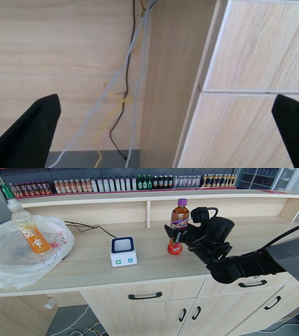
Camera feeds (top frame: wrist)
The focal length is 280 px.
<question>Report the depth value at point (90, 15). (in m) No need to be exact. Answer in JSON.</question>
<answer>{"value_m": 0.83}</answer>
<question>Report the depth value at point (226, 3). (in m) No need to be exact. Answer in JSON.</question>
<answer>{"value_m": 0.31}</answer>
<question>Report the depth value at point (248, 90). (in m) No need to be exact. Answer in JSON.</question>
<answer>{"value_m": 0.37}</answer>
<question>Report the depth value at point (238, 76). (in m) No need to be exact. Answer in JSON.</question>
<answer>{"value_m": 0.35}</answer>
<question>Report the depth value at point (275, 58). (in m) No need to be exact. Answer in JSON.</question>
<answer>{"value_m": 0.33}</answer>
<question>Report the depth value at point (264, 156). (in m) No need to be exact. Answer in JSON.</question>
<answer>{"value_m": 0.45}</answer>
